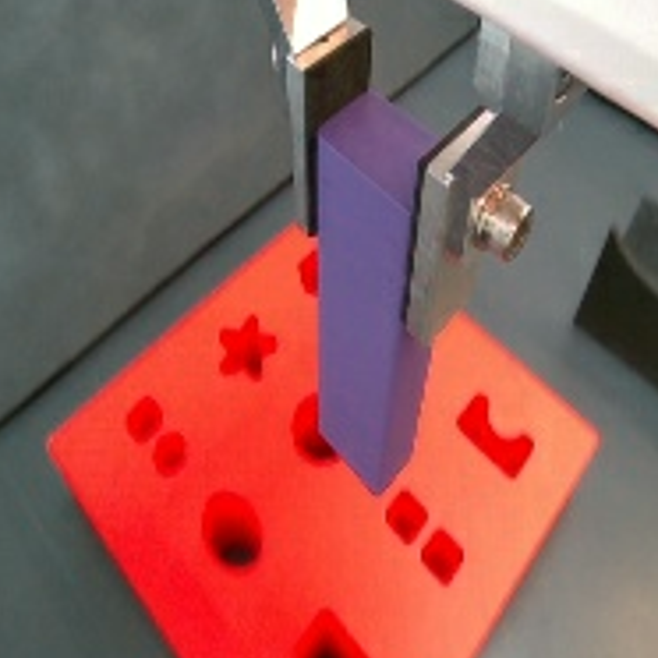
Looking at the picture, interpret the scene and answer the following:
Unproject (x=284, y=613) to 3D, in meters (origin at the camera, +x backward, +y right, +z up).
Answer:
(-0.270, -0.022, -0.106)

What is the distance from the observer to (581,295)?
0.45 metres

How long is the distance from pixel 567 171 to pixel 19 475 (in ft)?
1.63

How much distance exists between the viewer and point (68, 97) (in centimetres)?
40.2

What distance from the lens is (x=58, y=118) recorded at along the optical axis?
39.8 centimetres

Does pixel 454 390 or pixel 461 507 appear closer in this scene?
pixel 461 507

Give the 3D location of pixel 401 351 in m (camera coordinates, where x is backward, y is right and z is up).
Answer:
(-0.162, 0.021, -0.005)

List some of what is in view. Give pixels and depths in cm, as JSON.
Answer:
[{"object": "red board", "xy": [274, 539], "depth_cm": 29.0}]

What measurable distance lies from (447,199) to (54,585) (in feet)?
1.02

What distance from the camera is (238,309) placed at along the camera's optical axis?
0.37m

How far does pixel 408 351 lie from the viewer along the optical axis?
0.547 feet

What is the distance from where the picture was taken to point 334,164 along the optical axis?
145 millimetres

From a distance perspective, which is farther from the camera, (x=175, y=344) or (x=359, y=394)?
(x=175, y=344)

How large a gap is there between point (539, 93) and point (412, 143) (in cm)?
4.0

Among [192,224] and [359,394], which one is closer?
[359,394]

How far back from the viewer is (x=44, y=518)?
0.35 meters

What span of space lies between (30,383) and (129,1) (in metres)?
0.22

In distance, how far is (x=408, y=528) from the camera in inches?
12.62
